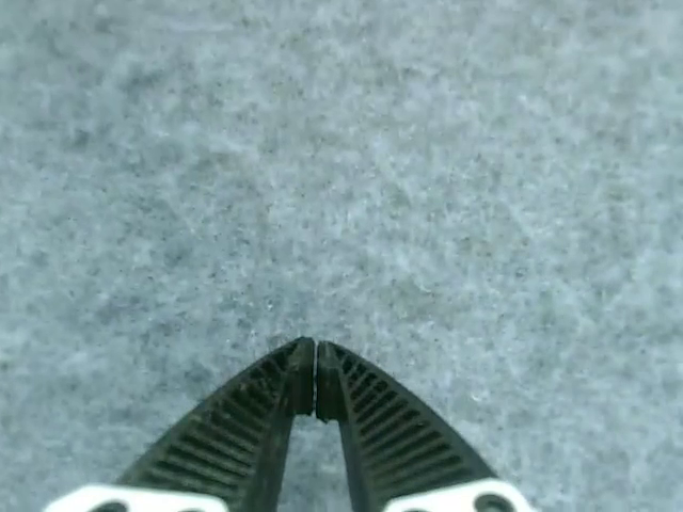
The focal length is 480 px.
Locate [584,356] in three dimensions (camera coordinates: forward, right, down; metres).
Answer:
(0.132, 0.063, 0.027)

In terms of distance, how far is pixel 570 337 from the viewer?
0.133 m

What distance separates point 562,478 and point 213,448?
9.4 centimetres

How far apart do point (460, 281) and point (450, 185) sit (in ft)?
0.094

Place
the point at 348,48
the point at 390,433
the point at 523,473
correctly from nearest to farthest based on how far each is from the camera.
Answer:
the point at 390,433
the point at 523,473
the point at 348,48

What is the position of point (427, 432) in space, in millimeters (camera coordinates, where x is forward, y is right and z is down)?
(91, 14, 33)

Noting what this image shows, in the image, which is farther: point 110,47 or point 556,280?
point 110,47

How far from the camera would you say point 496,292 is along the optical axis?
0.449 ft

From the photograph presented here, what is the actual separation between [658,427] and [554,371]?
0.097 ft

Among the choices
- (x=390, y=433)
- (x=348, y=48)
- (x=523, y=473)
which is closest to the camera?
(x=390, y=433)

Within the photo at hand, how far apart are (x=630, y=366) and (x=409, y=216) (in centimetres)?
7.3

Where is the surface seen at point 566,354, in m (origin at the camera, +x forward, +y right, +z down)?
(0.133, 0.058, 0.027)

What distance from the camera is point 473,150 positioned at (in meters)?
0.144

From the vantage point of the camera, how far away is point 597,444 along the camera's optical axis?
12.8cm

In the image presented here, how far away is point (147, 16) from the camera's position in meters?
0.162

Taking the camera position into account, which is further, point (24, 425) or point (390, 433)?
point (24, 425)

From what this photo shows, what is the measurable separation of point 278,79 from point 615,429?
141 millimetres

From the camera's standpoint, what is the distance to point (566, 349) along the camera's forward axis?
133 mm

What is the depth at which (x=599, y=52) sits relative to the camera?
0.475 ft

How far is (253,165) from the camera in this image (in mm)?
150

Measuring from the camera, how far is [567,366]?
13.2 cm

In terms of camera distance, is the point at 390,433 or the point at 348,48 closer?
the point at 390,433
